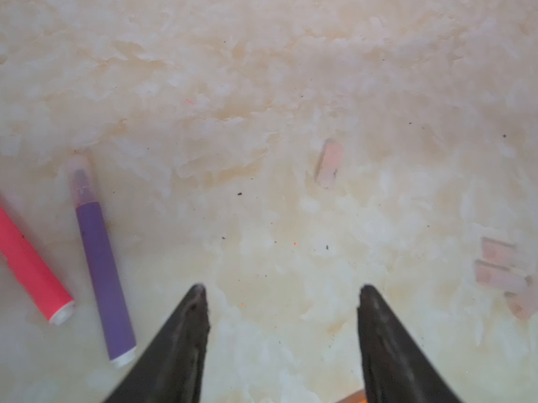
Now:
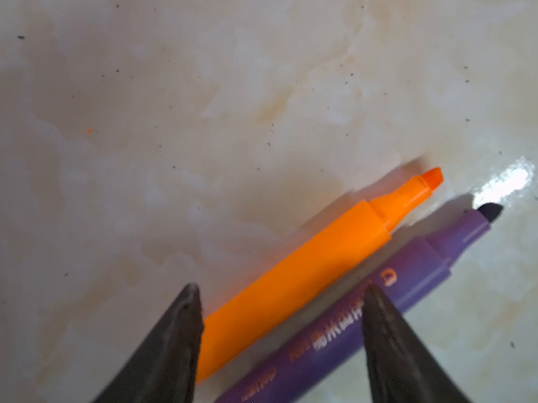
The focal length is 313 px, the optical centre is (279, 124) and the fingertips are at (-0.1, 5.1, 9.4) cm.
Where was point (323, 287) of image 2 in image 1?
out of view
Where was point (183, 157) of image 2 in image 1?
[285, 337]
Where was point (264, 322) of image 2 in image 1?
out of view
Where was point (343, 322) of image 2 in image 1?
out of view
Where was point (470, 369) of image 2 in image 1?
out of view
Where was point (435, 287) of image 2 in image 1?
out of view
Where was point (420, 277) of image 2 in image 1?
out of view
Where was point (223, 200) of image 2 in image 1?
[299, 372]
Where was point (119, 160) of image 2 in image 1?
[252, 327]
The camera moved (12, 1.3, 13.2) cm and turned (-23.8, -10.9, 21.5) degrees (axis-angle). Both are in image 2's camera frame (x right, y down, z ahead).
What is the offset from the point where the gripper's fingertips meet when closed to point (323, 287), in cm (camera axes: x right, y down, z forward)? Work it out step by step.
Same point in image 1: out of view, so can't triangulate
Depth ≈ 10.9 cm
Right of the camera ≈ 1.5 cm
Down from the camera ≈ 5.3 cm
Offset = (right, down, depth) - fingertips = (1.5, 5.3, 10.9) - (-0.1, 5.1, 9.4) = (1.6, 0.2, 1.5) cm
Between the fingers? maybe
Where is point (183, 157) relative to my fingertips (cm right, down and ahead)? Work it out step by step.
Same point in image 1: (285, 337)
Lens distortion: small
With the camera's turn undone = (285, 337) rotated by (23.8, 10.9, -21.5) degrees = (386, 164)
Shift in x = 386 - 183 = 203 px
Pixels from centre = 386 - 279 = 107 px
Depth = (focal length · move right - pixels from centre · move ahead) / shift = (313 · 12 - 107 · 13.2) / 203 = (3756 - 1412.4) / 203 = 2343.6 / 203 = 11.5 cm
Right of the camera = (x - centre x) · depth / focal length = (183 - 279) · 11.5 / 313 = -3.5 cm
Down from the camera = (y - centre y) · depth / focal length = (157 - 124) · 11.5 / 313 = 1.2 cm
Offset = (right, down, depth) - fingertips = (-3.5, 1.2, 11.5) - (-0.1, 5.1, 9.4) = (-3.4, -3.9, 2.1) cm
Between the fingers? no
